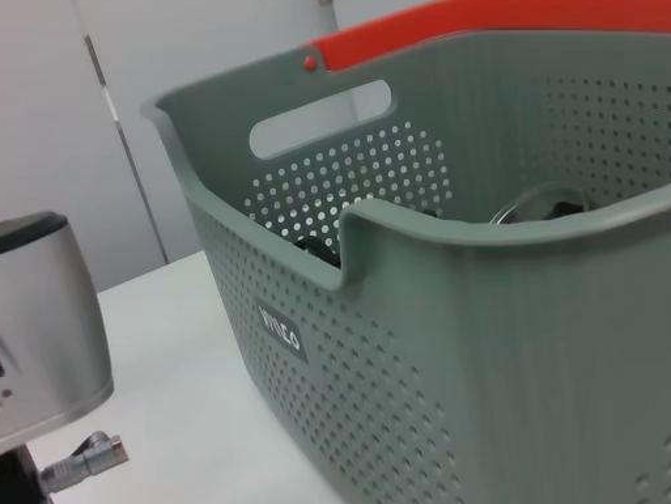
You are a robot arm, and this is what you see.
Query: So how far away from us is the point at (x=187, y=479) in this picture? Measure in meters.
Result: About 0.457 m.
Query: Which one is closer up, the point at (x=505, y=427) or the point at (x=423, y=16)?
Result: The point at (x=505, y=427).
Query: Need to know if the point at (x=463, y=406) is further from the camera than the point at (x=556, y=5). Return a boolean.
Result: False
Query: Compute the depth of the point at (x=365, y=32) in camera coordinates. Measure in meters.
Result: About 0.536 m.
